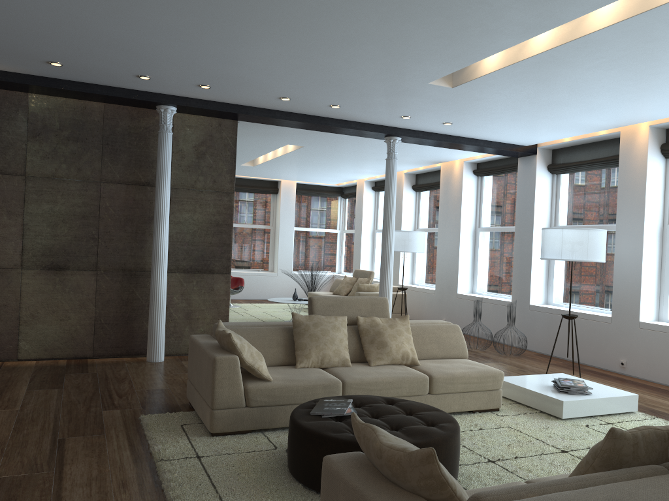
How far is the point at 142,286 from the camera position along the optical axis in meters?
6.76

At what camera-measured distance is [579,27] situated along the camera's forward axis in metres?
4.22

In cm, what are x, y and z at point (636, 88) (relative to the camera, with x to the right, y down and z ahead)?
(281, -151, 538)

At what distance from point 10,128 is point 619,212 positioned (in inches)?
280

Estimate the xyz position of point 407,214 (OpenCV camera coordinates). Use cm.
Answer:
(152, -74, 1210)

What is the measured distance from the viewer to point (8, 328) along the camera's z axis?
622cm

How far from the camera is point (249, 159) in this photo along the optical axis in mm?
11099

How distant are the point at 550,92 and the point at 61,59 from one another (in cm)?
462

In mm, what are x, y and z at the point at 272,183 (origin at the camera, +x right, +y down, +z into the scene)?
(-1565, -1698, 14687)

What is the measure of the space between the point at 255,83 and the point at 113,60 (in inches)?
52.5

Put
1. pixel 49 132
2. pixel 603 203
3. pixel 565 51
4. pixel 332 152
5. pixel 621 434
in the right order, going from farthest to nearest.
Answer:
pixel 332 152 → pixel 603 203 → pixel 49 132 → pixel 565 51 → pixel 621 434

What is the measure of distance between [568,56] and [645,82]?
110 cm

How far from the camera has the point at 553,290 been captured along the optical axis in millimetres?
8579

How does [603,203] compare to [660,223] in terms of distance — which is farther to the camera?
[603,203]

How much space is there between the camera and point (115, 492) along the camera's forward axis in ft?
10.3

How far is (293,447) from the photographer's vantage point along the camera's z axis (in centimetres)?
338

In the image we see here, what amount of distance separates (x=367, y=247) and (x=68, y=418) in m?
9.92

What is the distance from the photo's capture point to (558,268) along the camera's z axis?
8.50 meters

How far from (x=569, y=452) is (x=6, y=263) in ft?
18.8

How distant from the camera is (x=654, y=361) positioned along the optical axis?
668cm

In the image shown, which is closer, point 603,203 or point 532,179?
point 603,203

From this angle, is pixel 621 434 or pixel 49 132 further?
pixel 49 132

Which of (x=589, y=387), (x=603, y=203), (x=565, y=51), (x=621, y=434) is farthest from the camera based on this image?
(x=603, y=203)
